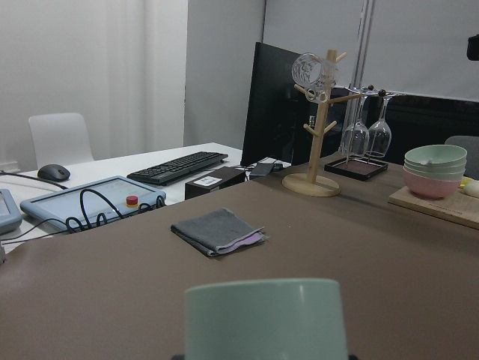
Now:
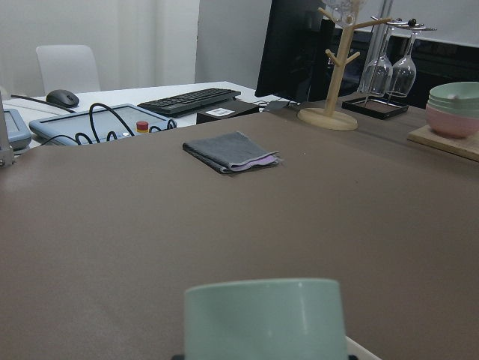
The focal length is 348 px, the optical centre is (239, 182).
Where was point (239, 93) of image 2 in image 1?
[227, 155]
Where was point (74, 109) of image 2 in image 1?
[65, 184]
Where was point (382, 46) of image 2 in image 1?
[357, 112]
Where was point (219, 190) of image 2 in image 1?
[207, 278]
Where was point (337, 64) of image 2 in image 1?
[315, 135]
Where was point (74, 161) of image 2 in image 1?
[64, 254]
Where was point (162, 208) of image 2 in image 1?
[150, 303]
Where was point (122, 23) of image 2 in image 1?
[112, 90]
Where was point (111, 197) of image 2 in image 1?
[100, 294]
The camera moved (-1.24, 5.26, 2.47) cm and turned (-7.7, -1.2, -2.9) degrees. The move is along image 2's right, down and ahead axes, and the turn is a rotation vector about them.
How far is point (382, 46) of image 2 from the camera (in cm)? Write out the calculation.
Same point in image 1: (357, 112)
Lens distortion: small
With the camera's turn undone = (357, 112) rotated by (7.7, 1.2, 2.9) degrees = (374, 68)
Shift in y = 68 − 46 = 22 px
Pixels from centre = 68 − 182 = -114 px
Depth = (focal length × move down − pixels from centre × move ahead) / shift = (348 × 5.26 − (-114) × 2.47) / 22 = (1830.48 − (-281.58)) / 22 = 2112.06 / 22 = 96.0 cm
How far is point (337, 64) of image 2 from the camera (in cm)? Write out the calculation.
Same point in image 1: (315, 135)
Lens distortion: small
With the camera's turn undone = (315, 135) rotated by (7.7, 1.2, 2.9) degrees = (328, 90)
Shift in y = 90 − 64 = 26 px
Pixels from centre = 90 − 182 = -92 px
Depth = (focal length × move down − pixels from centre × move ahead) / shift = (348 × 5.26 − (-92) × 2.47) / 26 = (1830.48 − (-227.24)) / 26 = 2057.72 / 26 = 79.1 cm
